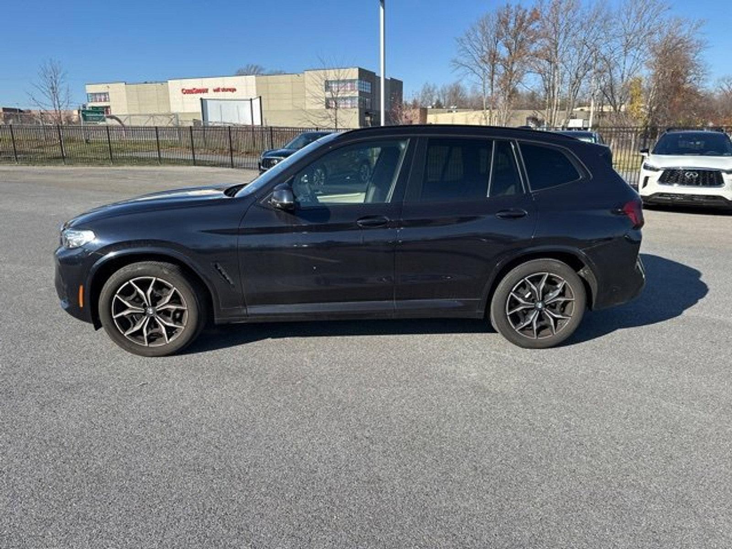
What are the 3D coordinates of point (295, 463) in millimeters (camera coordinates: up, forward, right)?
(-1013, 2541, -377)

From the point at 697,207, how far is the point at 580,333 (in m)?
8.88

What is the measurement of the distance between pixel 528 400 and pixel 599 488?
32.0 inches

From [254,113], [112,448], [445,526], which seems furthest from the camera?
[254,113]

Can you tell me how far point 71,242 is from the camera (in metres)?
3.59

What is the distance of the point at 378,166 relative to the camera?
12.2ft

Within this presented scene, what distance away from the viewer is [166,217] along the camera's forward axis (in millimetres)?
3537

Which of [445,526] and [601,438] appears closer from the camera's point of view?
[445,526]

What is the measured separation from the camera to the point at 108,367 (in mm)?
3545

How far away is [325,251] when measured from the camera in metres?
3.59

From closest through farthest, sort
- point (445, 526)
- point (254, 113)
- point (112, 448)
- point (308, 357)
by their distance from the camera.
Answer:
point (445, 526)
point (112, 448)
point (308, 357)
point (254, 113)

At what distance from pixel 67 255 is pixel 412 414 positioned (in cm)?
282

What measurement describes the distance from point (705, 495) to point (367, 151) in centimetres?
297

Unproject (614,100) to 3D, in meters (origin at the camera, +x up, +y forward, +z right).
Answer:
(12.42, 33.75, 17.73)

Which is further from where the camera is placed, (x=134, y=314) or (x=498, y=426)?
(x=134, y=314)

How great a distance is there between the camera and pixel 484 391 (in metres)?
3.25

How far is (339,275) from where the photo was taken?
367 centimetres

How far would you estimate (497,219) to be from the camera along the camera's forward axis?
370 cm

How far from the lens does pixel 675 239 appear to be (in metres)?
7.88

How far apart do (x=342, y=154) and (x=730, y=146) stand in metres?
10.7

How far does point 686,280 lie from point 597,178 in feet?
9.10

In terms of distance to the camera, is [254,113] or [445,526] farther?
[254,113]

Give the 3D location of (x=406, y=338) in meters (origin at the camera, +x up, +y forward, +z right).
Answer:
(-0.55, 4.07, 0.34)
